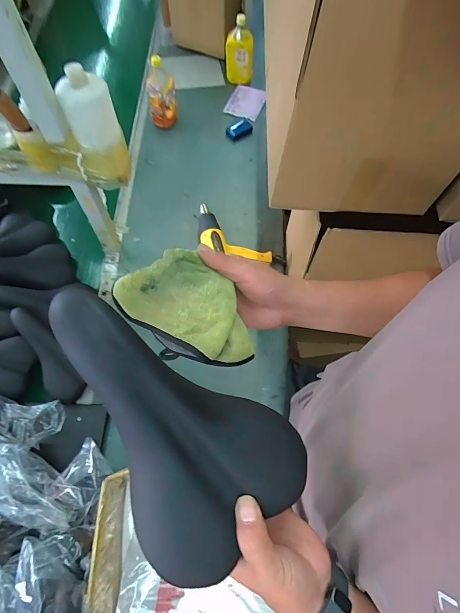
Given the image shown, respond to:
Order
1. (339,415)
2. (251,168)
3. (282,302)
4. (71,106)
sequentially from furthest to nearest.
(251,168), (71,106), (282,302), (339,415)

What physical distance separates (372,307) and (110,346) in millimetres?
324

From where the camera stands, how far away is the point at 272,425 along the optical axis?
28.7 centimetres

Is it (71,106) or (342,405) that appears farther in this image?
(71,106)

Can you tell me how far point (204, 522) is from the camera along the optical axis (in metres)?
0.25

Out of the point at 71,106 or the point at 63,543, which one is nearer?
the point at 63,543

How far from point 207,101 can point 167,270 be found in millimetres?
1353

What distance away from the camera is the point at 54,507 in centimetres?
56.9

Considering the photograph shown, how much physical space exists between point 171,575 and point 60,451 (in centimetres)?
60.8

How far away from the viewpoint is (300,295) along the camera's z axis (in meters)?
0.41

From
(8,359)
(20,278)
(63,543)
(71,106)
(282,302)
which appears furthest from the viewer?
(20,278)

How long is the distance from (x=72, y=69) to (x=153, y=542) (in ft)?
2.49

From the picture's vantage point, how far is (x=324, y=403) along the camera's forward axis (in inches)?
15.90

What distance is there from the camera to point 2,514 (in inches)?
20.34

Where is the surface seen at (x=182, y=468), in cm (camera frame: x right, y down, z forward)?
(-3.8, 13.1, 25.1)

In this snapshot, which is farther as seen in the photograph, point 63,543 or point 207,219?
point 207,219

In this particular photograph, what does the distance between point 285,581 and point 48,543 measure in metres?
0.46

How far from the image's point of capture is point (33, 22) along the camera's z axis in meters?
1.84

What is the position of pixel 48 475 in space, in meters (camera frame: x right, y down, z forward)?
(-0.370, 0.347, 0.635)

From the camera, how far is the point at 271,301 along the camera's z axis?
0.40 meters

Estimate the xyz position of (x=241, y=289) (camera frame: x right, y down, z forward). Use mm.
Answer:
(14, -19, 397)

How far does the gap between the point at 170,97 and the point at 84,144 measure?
0.72 metres

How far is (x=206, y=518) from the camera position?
10.00 inches
